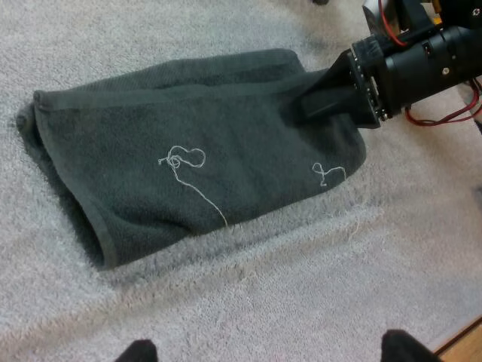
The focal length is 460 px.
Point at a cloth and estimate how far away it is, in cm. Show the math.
Pixel: (215, 118)
Edge pixels: (165, 63), (223, 225)
Size in the image = √((223 − 165)² + (225 − 63)²) = 172 px
True size ≈ 13.2 cm
Distance = focal length × true size / size in the image = 460 × 13.2 / 172 = 35.3 cm
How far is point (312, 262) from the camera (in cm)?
36.7
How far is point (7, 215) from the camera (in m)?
0.258
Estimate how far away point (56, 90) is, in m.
0.300
